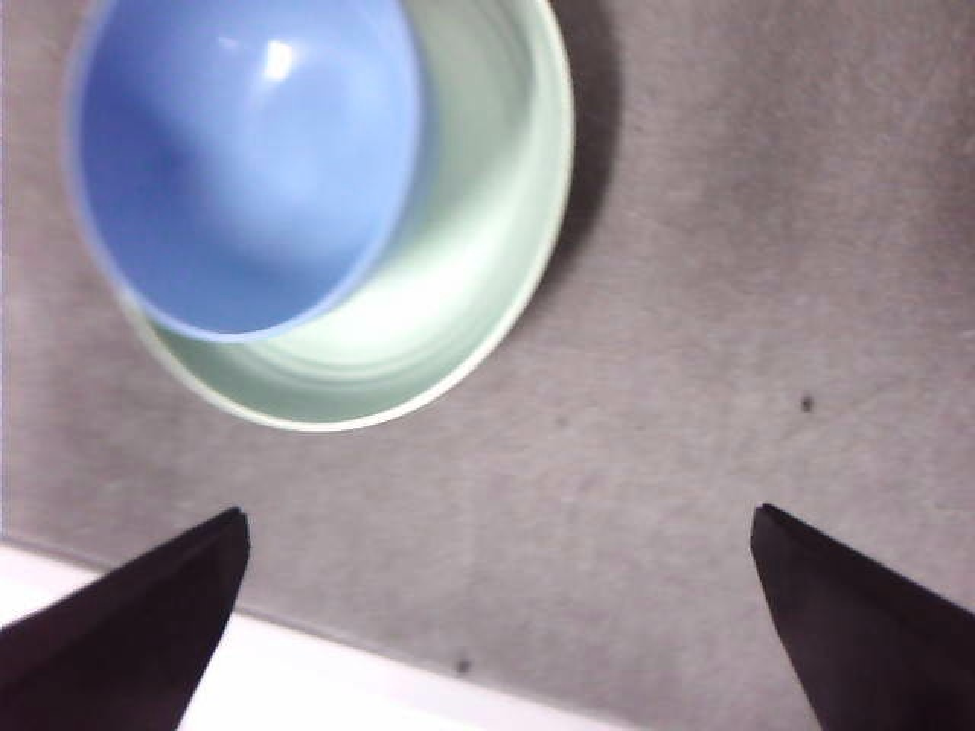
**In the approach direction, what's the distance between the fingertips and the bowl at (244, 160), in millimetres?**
185 millimetres

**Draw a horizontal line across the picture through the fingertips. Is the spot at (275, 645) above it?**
No

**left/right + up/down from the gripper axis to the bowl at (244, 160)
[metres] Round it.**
Left 0.10 metres / up 0.05 metres

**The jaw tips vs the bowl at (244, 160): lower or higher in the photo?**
Lower

